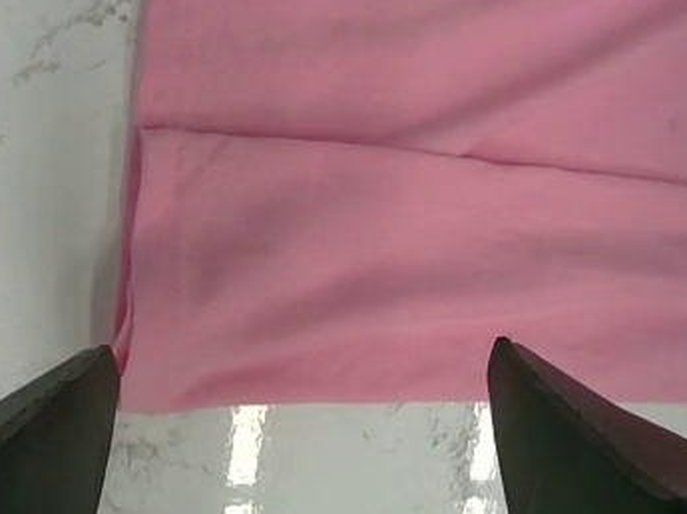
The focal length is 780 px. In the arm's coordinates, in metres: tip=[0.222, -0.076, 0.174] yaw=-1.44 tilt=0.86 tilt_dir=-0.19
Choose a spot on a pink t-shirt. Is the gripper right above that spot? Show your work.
Pink t-shirt: pixel (560, 70)
Going straight down, the gripper lands at: (158, 288)
Error right in the picture: about 0.184 m
Error up in the picture: about 0.093 m
Picture right, in the arm's axes = (cos(yaw), sin(yaw)) = (cos(-1.44), sin(-1.44)) = (0.130, -0.991)
Picture up, in the arm's axes = (-sin(yaw), cos(yaw)) = (0.991, 0.130)
Move = error right * picture right + error up * picture up = 0.184 * (0.130, -0.991) + 0.093 * (0.991, 0.130) = (0.116, -0.170) m
New position = tip + move = (0.222, -0.076) + (0.116, -0.170) = (0.338, -0.246) m
Length of the move = sqrt(0.116^2 + (-0.170)^2) = 0.206 m
Lined up (within 0.02 m)? 0.206 >= 0.02, so no
